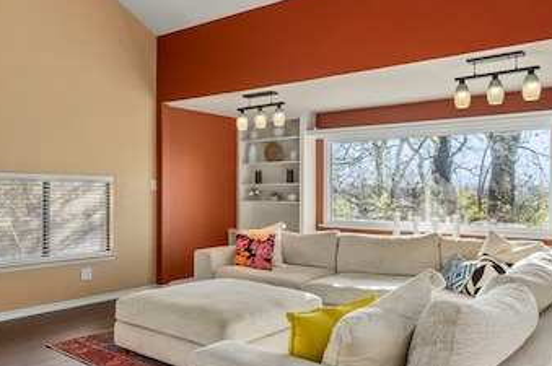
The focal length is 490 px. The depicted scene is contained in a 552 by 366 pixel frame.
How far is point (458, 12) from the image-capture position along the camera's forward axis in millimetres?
4074

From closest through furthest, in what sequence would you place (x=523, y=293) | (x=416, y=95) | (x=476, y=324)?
(x=476, y=324)
(x=523, y=293)
(x=416, y=95)

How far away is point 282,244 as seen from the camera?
5.46m

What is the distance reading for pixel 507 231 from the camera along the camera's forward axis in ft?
17.7

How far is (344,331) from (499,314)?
56 cm

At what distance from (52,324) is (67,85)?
8.27ft

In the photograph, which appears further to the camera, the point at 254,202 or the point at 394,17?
the point at 254,202

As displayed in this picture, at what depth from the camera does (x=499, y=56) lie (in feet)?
13.5

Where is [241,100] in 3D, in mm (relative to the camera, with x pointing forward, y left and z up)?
(6011, 432, 1014)

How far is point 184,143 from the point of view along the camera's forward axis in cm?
652

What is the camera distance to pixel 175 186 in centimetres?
635

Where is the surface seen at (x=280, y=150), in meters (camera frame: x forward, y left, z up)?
(7.08, -0.06, 0.46)

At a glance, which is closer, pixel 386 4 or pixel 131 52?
pixel 386 4

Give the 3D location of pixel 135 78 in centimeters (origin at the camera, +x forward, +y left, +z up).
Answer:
(600, 175, 129)

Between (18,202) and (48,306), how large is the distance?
1.15 meters

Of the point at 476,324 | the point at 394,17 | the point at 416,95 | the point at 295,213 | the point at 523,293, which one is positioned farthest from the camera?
the point at 295,213

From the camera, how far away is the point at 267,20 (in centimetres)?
525

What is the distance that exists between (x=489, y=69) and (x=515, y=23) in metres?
0.75

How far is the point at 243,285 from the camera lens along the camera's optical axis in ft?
13.1

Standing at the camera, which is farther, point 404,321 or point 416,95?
point 416,95

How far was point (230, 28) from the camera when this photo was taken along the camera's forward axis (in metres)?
5.56

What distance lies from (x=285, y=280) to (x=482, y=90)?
9.30 ft

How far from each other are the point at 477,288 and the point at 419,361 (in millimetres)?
2295
